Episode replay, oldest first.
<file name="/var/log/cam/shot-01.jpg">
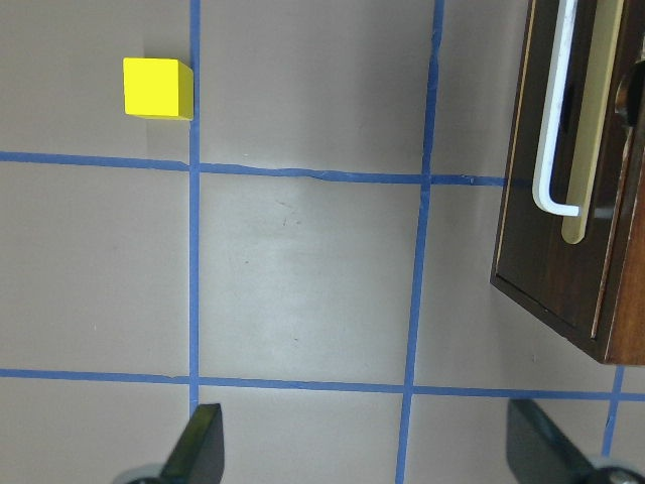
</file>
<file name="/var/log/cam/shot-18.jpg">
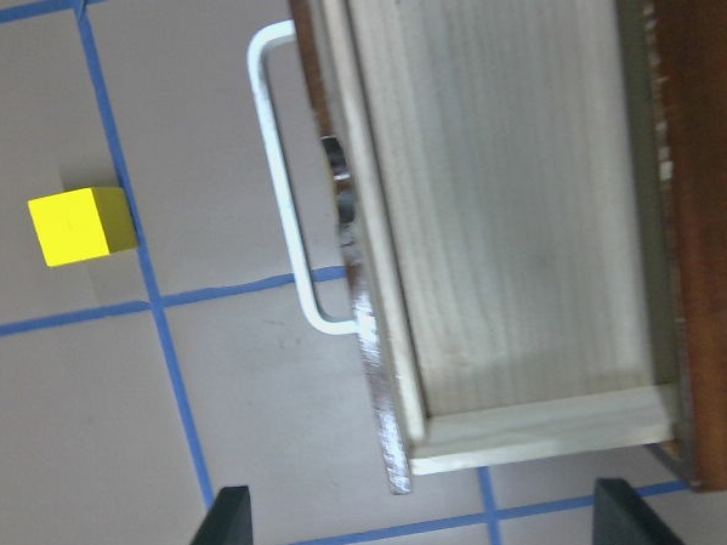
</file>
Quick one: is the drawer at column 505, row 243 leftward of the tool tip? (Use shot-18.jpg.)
No
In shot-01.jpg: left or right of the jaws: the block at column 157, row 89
Going by the photo, left.
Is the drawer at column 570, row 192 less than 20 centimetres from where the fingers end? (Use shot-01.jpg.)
No
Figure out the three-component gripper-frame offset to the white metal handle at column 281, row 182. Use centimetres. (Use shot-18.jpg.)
8.8 centimetres to the left, 11.2 centimetres up and 29.4 centimetres forward, relative to the hand.
